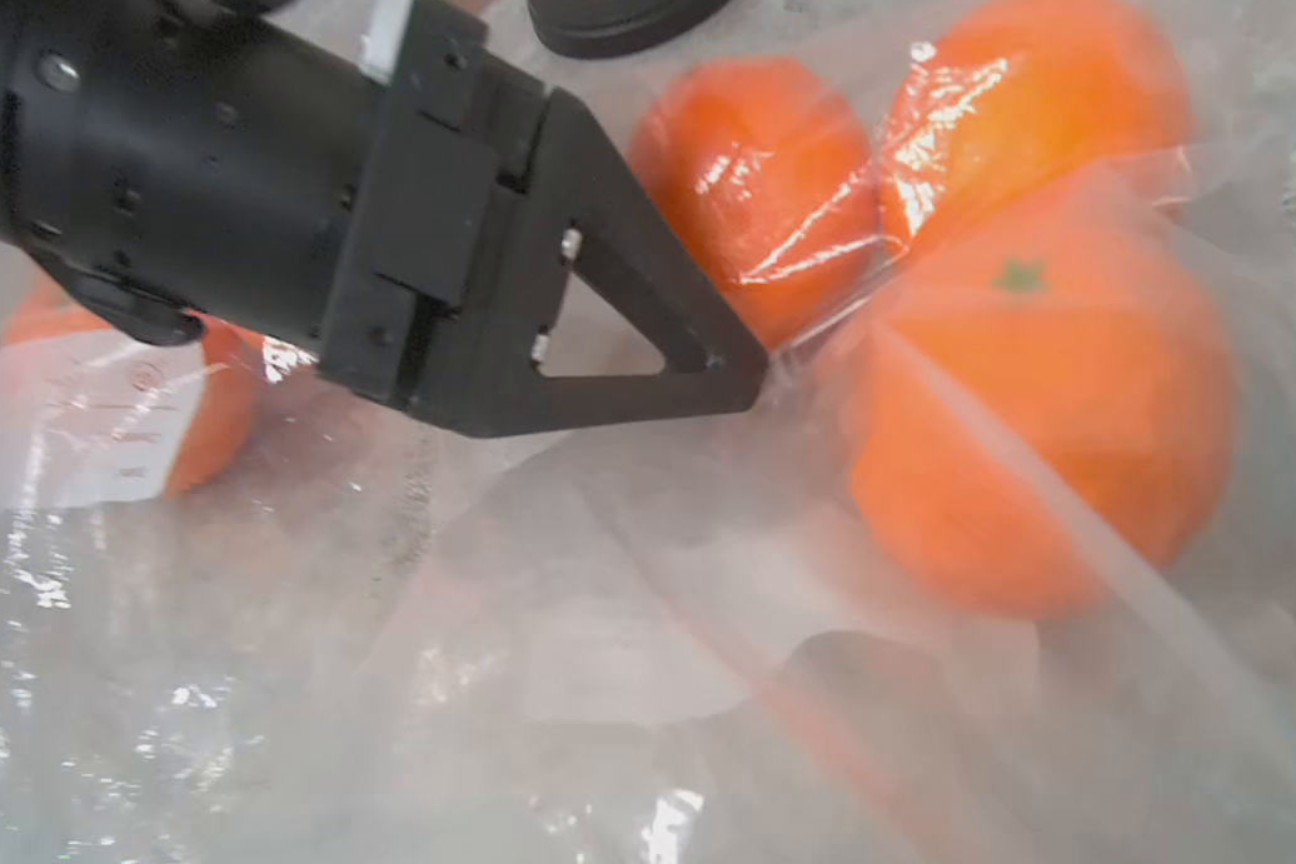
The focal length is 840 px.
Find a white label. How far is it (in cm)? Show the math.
Pixel: (74, 413)
Endpoints: (61, 337), (81, 506)
Apparent size = sqrt((81 - 61)^2 + (506 - 337)^2) = 170 px
Physical size: about 5.3 cm
Depth = focal length * physical size / apparent size = 840 * 5.3 / 170 = 26.2 cm
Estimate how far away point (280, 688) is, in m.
0.28
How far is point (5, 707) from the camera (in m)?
0.31
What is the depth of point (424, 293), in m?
0.17
